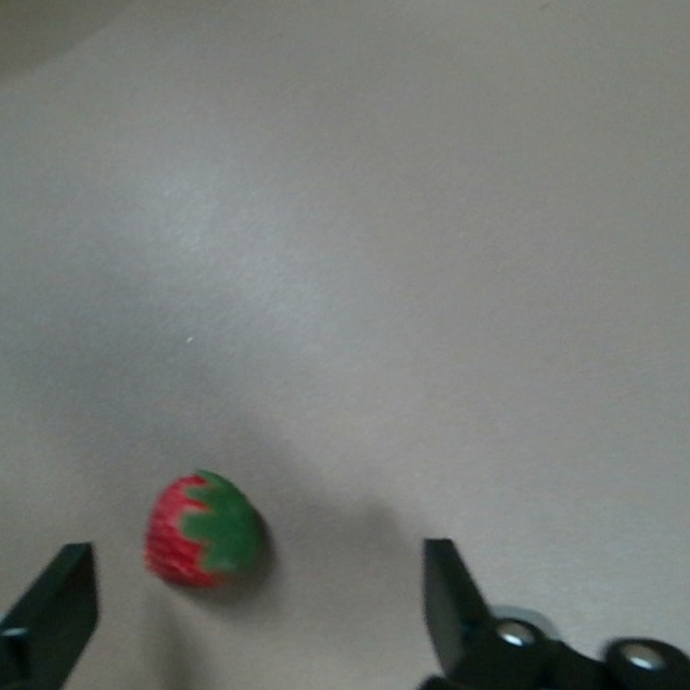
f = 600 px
the strawberry at (205, 527) lateral position vs fingertips: left by 1.5 cm
